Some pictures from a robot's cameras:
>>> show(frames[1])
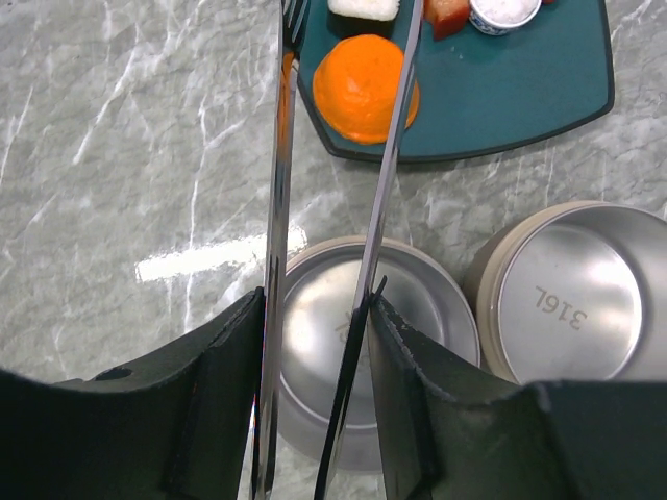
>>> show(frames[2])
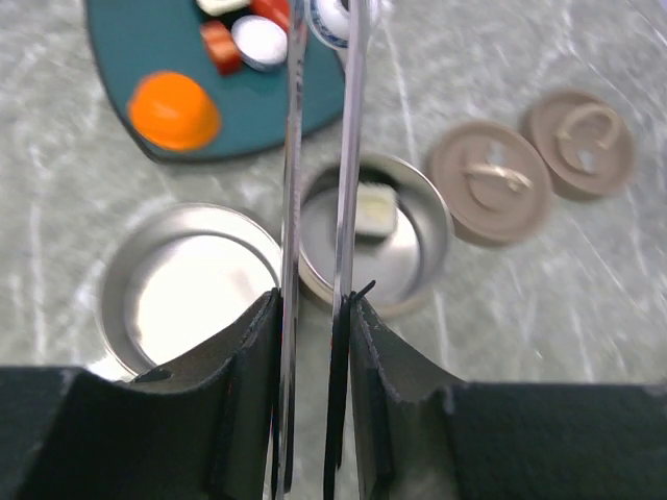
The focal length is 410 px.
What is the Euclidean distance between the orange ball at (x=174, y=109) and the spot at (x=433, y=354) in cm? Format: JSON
{"value_cm": 26}
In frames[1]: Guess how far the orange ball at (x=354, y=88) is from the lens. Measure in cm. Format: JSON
{"value_cm": 21}
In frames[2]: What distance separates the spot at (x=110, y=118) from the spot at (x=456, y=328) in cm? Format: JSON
{"value_cm": 32}
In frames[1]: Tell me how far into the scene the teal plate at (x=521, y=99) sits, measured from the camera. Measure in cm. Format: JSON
{"value_cm": 24}
